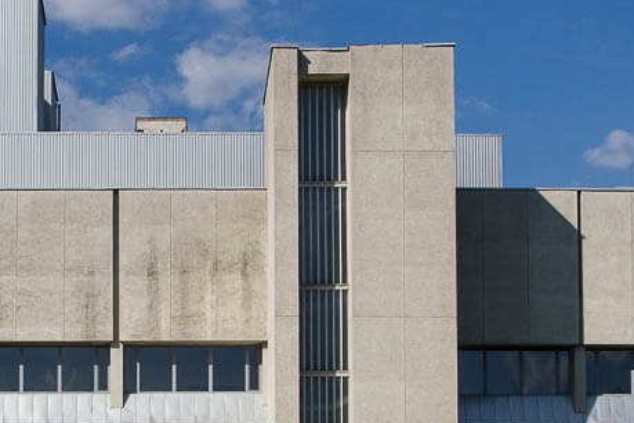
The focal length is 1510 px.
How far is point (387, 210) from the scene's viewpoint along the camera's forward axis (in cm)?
4527

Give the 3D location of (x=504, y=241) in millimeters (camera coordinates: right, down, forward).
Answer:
(5943, 971, 48978)

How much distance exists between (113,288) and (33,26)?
44.6ft

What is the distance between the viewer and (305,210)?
45.8 m

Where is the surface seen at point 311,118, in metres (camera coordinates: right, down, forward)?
(-0.19, -2.83, 46.42)

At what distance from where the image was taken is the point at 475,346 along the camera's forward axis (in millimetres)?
48644

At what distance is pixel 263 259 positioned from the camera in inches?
1844

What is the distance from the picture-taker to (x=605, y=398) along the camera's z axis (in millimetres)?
48827

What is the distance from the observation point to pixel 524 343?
48.7 metres

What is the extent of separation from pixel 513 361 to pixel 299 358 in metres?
8.16

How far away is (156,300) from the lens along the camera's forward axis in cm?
4635

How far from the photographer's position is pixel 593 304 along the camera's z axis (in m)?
49.0

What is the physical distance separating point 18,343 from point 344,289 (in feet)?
33.7

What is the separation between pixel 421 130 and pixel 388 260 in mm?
4047

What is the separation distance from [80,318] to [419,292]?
1034 cm

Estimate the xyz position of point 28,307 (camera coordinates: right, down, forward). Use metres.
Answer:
(-8.90, 2.94, 45.95)

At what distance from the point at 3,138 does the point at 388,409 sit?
15041 mm

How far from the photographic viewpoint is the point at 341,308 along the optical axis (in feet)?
148
